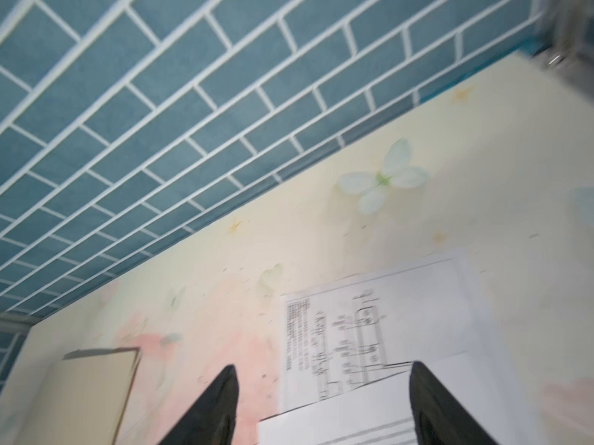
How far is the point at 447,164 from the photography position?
0.926 feet

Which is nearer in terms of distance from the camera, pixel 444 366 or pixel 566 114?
pixel 444 366

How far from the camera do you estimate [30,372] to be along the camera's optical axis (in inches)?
22.71

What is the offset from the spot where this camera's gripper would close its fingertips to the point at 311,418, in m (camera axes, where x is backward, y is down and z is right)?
(-0.139, 0.122, 0.007)

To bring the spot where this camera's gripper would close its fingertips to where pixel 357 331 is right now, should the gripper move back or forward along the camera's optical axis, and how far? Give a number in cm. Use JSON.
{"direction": "forward", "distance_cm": 15.4}

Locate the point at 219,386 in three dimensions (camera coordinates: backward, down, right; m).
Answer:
(-0.080, 0.049, -0.024)

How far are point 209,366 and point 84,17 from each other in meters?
0.380

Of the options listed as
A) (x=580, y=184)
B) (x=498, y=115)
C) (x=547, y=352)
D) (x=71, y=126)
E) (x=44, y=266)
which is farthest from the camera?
(x=44, y=266)

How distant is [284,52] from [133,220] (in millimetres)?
397

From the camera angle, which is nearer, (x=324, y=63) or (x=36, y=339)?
(x=324, y=63)

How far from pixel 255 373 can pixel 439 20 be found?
448mm

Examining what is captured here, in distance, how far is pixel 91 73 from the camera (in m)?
0.314

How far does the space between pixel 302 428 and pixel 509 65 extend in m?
0.463

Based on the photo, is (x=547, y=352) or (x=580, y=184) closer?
(x=547, y=352)

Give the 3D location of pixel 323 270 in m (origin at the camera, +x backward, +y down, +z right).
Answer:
(-0.303, 0.056, 0.035)

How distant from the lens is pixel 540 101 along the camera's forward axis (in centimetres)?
25.8

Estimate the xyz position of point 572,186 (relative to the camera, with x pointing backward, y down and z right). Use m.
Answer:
(-0.205, -0.031, 0.250)

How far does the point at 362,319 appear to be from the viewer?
24.9cm

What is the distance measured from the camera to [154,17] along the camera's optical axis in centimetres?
28.0

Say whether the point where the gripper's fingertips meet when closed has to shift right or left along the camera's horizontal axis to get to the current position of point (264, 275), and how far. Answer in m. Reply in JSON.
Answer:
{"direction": "left", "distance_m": 0.051}

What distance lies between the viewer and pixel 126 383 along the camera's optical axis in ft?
1.284

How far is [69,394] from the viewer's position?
0.459 metres

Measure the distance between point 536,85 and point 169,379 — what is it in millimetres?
577

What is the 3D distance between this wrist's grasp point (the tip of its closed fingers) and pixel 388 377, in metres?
0.162

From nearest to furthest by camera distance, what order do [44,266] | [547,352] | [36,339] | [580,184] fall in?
[547,352], [580,184], [44,266], [36,339]

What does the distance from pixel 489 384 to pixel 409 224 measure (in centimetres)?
15.0

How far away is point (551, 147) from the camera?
0.230 m
